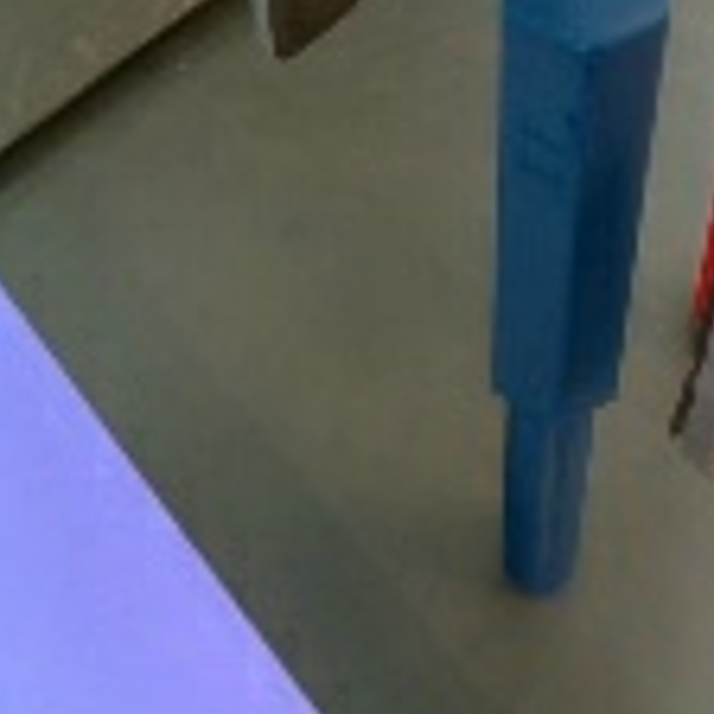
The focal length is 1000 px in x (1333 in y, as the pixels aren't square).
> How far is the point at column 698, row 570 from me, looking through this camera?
~19.1 centimeters
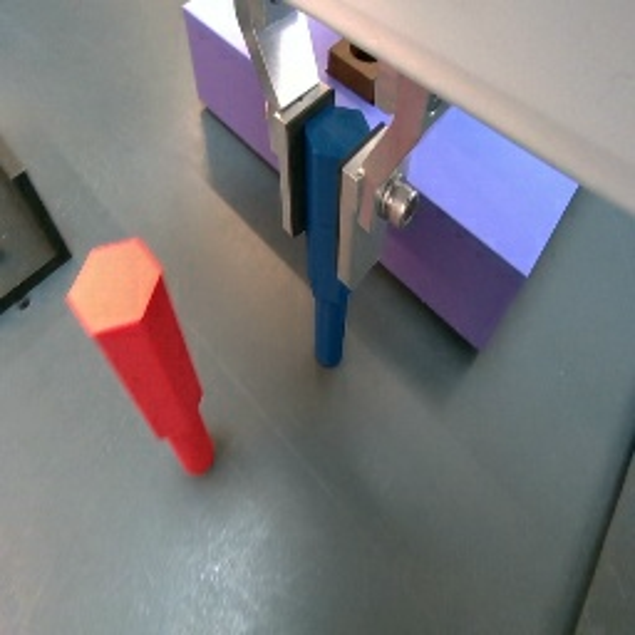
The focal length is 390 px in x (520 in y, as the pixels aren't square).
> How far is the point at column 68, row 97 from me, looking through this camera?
~28.2 centimeters
